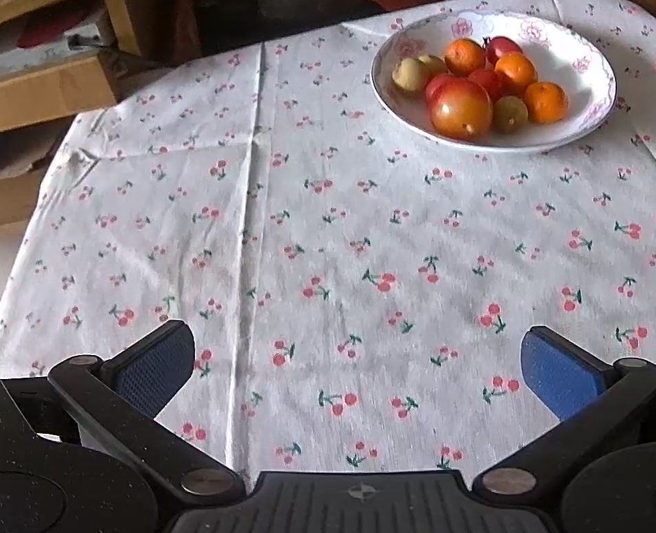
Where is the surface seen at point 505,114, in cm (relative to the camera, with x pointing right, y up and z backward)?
(11.9, 10.1, -31.8)

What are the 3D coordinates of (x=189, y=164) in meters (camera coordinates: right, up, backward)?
(-0.106, 0.076, -0.374)

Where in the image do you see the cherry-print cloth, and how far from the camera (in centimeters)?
[363,243], 30.8 centimeters

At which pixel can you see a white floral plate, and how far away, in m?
[589,72], 0.337 m

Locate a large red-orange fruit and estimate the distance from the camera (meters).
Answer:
[460,110], 0.305 meters

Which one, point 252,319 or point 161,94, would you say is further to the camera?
point 161,94

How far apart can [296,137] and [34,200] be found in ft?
1.400

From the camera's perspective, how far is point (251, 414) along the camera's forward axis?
0.254 m

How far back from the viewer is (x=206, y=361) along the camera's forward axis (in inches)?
10.86

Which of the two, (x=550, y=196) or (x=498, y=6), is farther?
(x=498, y=6)

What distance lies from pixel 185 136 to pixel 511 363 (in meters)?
0.299

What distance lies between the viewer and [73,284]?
1.044ft

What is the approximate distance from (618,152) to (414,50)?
182 millimetres

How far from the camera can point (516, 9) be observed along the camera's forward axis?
0.407 metres

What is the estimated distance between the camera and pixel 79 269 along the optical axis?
0.325 m

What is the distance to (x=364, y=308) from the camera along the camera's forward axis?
11.10 inches

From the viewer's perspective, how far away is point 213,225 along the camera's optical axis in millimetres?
335

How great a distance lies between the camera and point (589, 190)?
0.301m

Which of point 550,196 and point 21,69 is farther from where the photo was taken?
point 21,69

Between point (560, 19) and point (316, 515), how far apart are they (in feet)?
1.583
